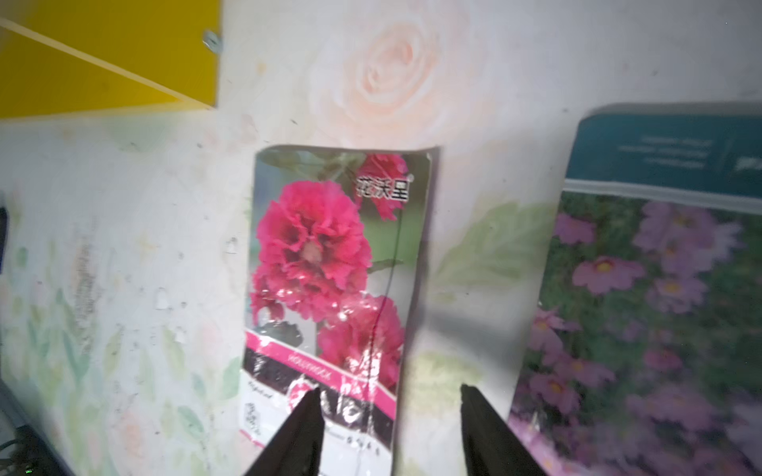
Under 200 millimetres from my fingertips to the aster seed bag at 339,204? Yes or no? yes
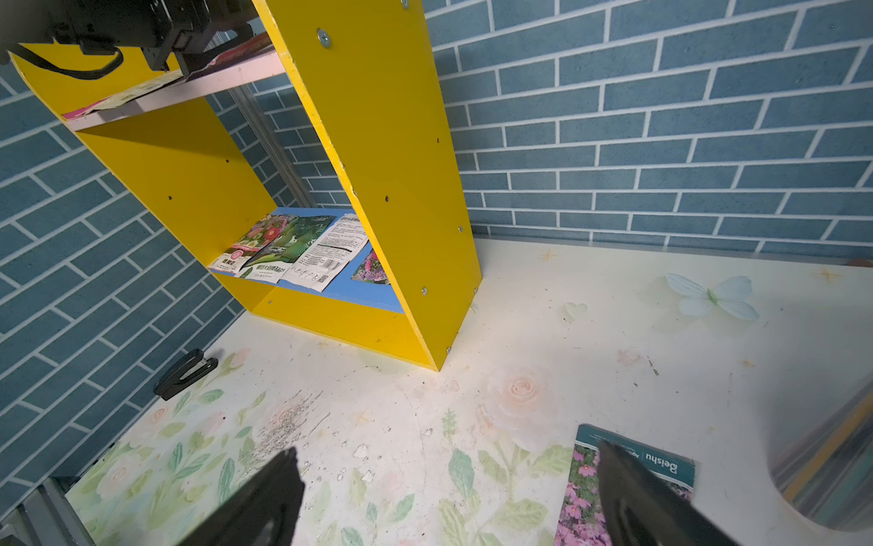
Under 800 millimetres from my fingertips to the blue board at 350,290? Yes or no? yes
